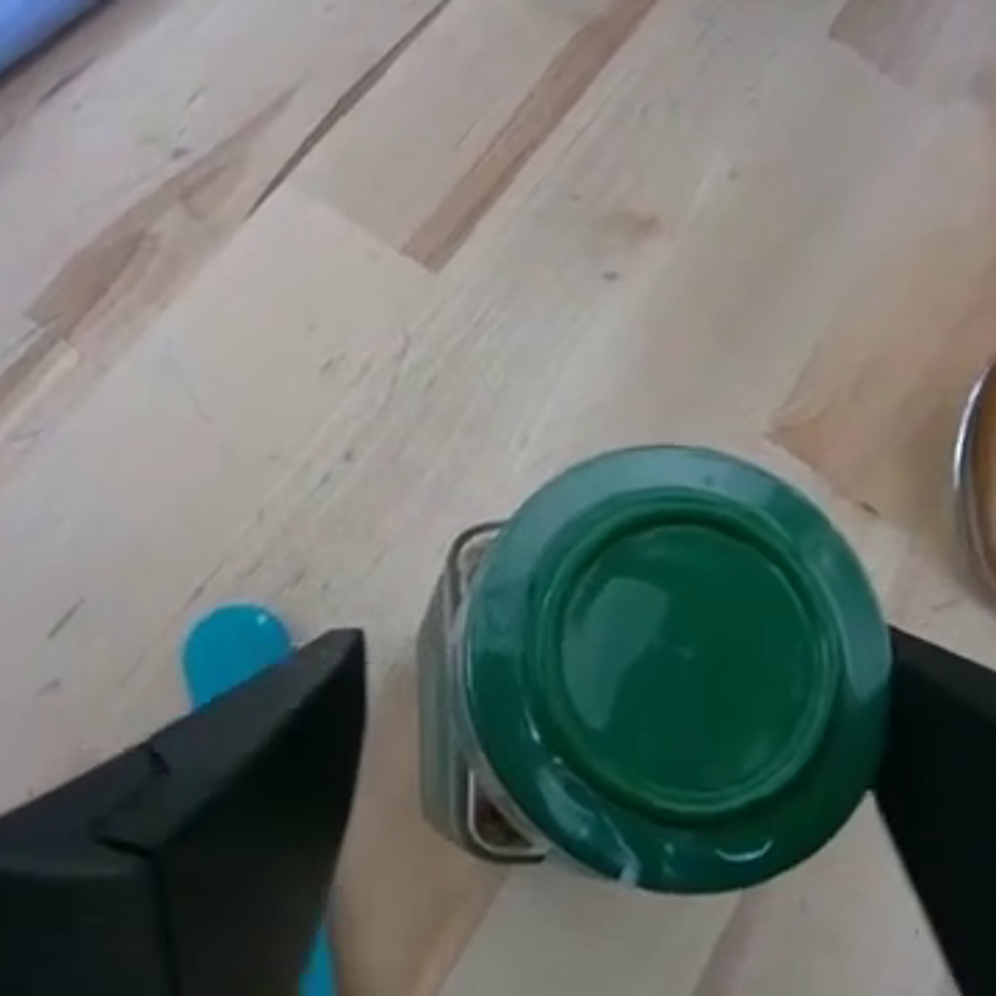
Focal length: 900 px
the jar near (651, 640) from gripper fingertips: 0.020 meters
